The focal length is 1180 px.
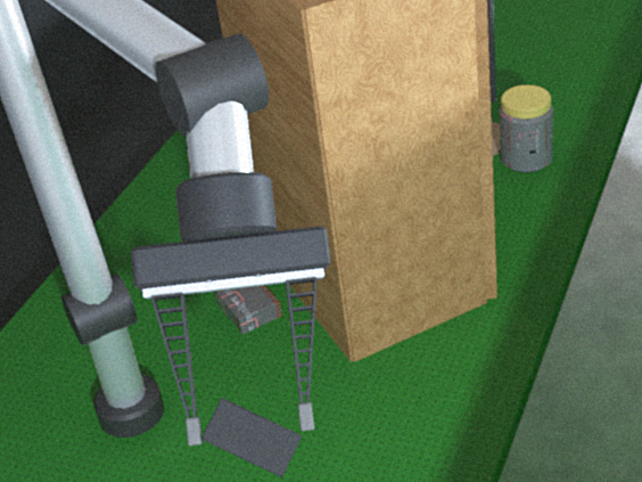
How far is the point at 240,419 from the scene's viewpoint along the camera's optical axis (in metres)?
0.805

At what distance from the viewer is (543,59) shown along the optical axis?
1.891m

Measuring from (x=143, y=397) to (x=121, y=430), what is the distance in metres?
0.044

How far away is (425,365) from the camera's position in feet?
4.489

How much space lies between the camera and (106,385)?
4.289ft

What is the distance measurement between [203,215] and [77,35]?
3.483 feet

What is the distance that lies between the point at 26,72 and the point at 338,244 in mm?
373

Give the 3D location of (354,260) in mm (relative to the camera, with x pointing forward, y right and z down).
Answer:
(1304, 37, 21)

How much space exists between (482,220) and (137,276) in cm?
63.6

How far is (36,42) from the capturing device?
1.695m

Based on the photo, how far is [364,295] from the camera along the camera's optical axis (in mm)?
1339

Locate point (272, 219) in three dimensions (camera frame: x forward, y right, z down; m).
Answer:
(0.822, -0.034, -0.015)

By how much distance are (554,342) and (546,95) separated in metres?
0.841

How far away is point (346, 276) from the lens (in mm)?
1311

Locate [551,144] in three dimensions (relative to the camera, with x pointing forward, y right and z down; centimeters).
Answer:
(163.6, 32.3, -13.6)

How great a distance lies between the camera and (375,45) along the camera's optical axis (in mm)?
1167

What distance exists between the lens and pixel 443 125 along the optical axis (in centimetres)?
126.2
